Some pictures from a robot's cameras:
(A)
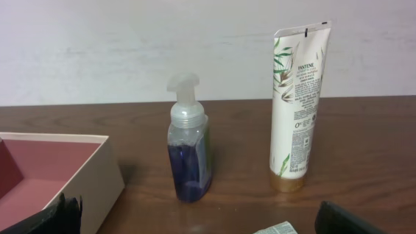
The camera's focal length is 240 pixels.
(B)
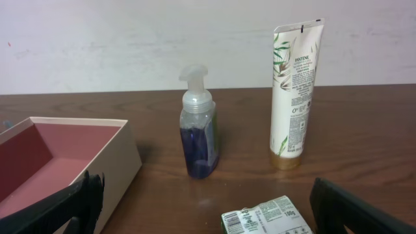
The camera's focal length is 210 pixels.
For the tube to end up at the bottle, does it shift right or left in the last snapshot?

left

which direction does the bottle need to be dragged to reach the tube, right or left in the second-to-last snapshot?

right

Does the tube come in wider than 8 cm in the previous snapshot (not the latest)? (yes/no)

no

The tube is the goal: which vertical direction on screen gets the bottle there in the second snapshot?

up

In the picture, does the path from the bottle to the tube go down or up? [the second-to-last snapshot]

up

